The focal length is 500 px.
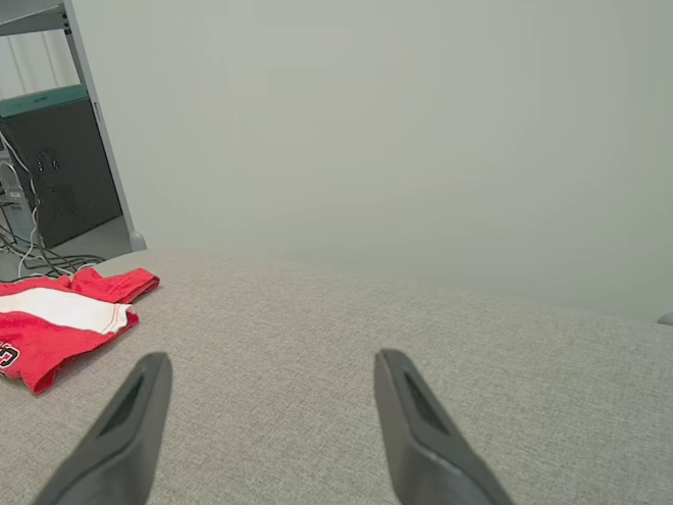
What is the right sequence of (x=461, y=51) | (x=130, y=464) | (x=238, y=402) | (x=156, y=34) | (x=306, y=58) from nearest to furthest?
(x=130, y=464), (x=238, y=402), (x=461, y=51), (x=306, y=58), (x=156, y=34)

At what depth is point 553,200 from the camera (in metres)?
0.64

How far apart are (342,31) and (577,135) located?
1.022 feet

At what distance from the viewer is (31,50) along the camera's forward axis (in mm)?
2041

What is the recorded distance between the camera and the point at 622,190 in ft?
1.98

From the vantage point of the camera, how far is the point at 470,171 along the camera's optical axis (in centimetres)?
67.6

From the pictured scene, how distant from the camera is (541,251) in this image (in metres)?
0.67

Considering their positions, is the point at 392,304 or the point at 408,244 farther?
the point at 408,244

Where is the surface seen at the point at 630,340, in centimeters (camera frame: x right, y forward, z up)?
(19.1, 35.1, -5.9)

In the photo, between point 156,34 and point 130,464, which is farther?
point 156,34

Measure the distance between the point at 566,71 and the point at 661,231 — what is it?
0.654 ft

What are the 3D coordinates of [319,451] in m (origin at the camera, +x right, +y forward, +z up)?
(-0.008, 0.250, -0.102)

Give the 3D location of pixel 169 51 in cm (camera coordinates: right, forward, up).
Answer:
(-27.4, 84.1, 32.8)

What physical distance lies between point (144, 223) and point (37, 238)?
97.0cm

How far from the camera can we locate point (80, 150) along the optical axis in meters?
1.95

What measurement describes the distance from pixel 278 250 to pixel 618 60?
1.734 feet

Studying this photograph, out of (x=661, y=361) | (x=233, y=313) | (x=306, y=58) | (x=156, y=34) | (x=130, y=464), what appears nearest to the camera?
(x=130, y=464)

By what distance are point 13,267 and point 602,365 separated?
184.9 centimetres

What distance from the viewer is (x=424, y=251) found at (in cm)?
74.5

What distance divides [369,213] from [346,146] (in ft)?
0.33

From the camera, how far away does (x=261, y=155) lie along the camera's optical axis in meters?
0.83

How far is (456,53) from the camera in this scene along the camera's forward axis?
637mm

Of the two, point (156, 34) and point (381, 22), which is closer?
point (381, 22)
